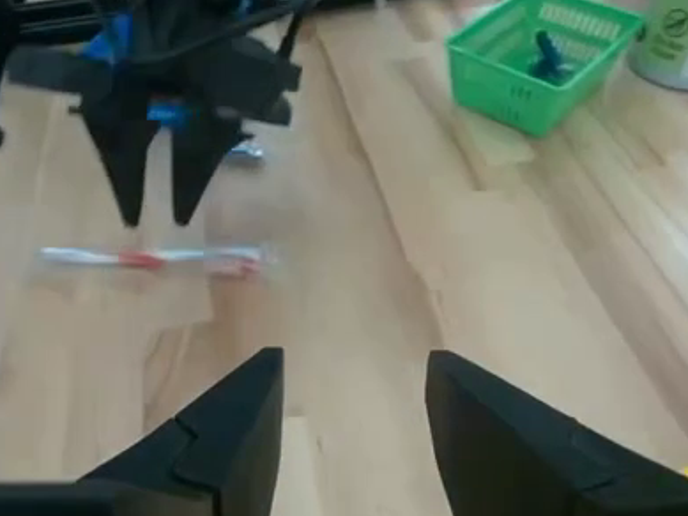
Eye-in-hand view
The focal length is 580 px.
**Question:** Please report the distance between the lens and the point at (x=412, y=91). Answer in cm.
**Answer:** 54.5

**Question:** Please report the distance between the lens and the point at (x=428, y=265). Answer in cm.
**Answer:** 40.1

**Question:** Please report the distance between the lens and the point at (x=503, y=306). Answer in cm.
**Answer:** 37.8

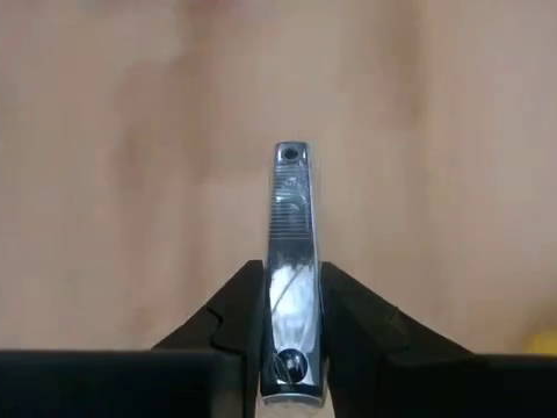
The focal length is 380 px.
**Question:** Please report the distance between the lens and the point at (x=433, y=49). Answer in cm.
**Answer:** 22.1

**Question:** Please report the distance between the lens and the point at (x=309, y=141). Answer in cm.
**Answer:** 22.1

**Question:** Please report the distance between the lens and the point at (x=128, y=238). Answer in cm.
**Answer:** 22.2

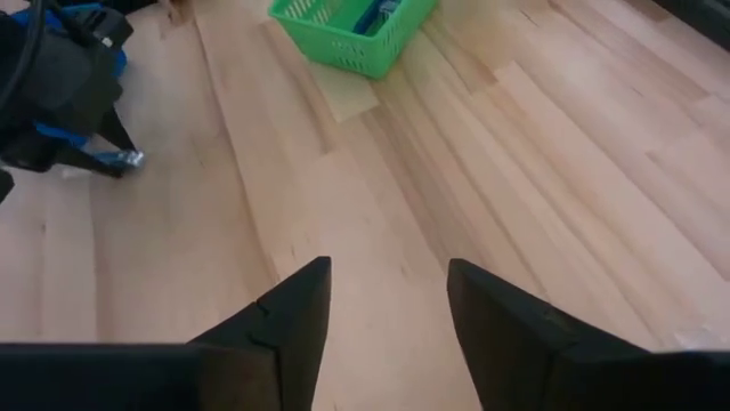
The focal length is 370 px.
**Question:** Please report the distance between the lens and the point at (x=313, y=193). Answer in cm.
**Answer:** 29.3

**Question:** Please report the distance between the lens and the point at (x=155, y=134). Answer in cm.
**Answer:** 35.7

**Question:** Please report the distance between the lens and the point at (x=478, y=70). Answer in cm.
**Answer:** 31.7

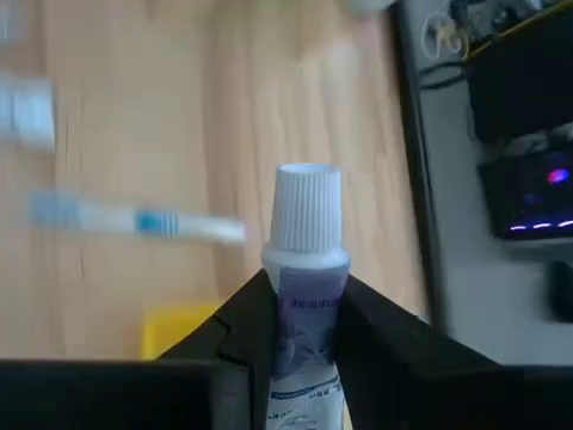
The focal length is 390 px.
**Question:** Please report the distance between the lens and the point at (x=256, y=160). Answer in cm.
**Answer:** 34.6

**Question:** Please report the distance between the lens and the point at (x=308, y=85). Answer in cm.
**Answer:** 39.8

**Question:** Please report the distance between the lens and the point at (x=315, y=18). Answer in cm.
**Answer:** 41.8

